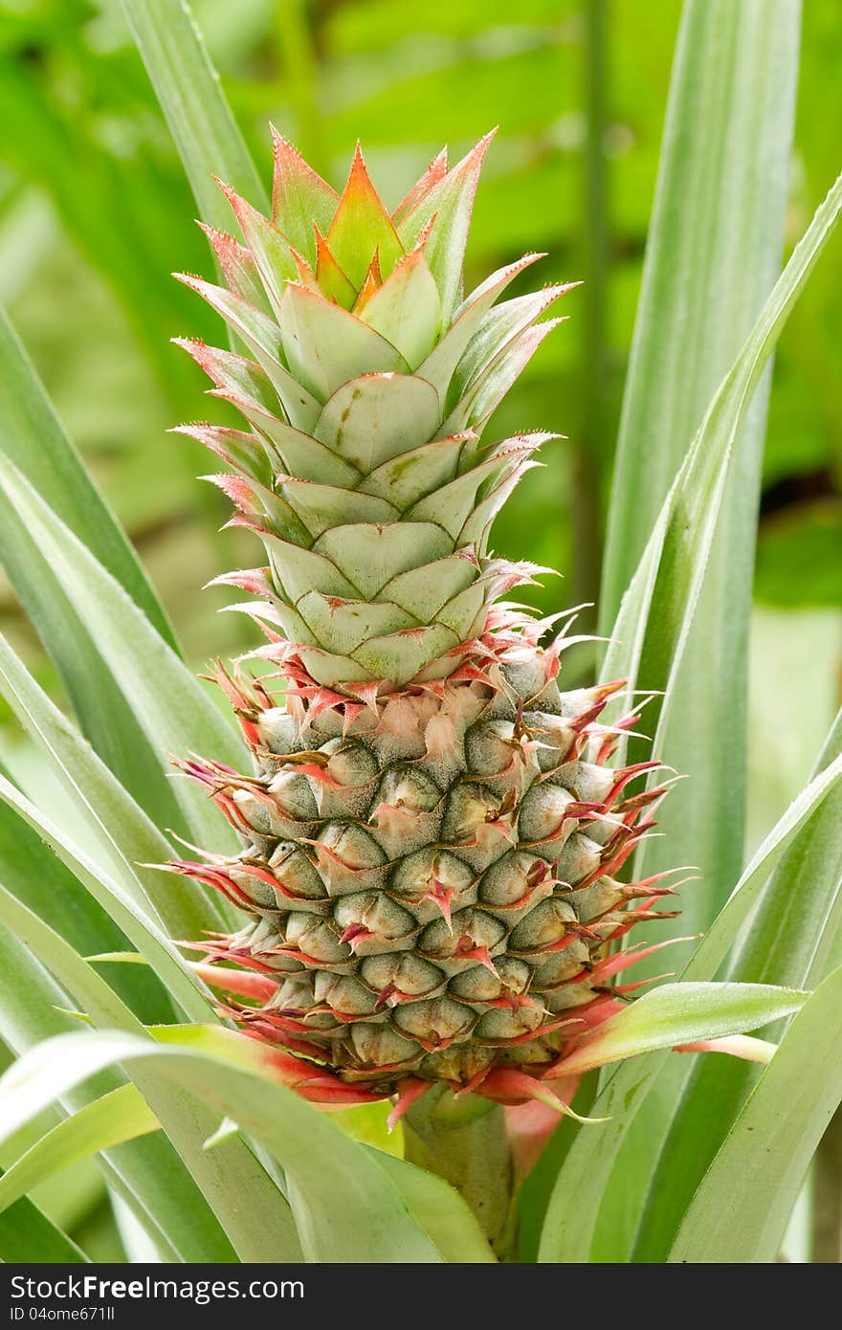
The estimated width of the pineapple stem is 23 millimetres.
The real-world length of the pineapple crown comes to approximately 135 millimetres.
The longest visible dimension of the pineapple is 239 millimetres.
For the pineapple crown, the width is 91 millimetres.
